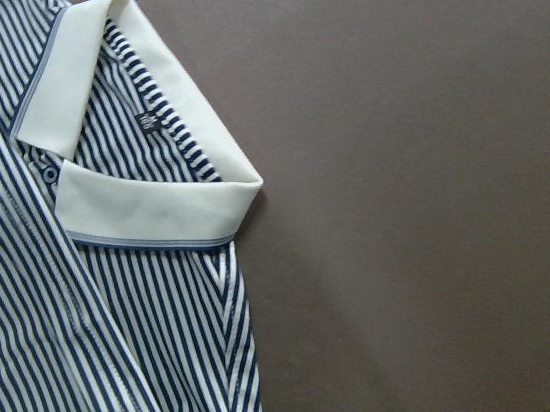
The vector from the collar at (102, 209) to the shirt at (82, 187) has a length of 2 cm.
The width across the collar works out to 11 cm.
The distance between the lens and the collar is 28 cm.
